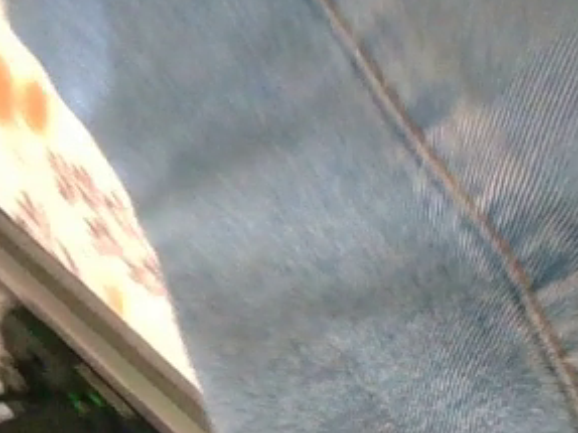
Question: Would you say pixel (x=258, y=367) or pixel (x=452, y=198) is farther from the camera?
(1) pixel (x=452, y=198)
(2) pixel (x=258, y=367)
Answer: 2

Question: What's the spatial distance between pixel (x=452, y=198) and pixel (x=361, y=299) in centimetres? Roughly is fine.
Answer: 3 centimetres

Question: How much distance separates the camera from pixel (x=270, y=113)?
(1) 38 centimetres
(2) 75 centimetres
(3) 20 centimetres
(4) 10 centimetres
Answer: 3

Question: Give the depth of pixel (x=57, y=319) relative to the camera.
(1) 42 centimetres
(2) 71 centimetres
Answer: 1

Question: What's the depth to pixel (x=21, y=222)?
(1) 135 centimetres
(2) 76 centimetres
(3) 242 centimetres
(4) 42 centimetres
Answer: 4

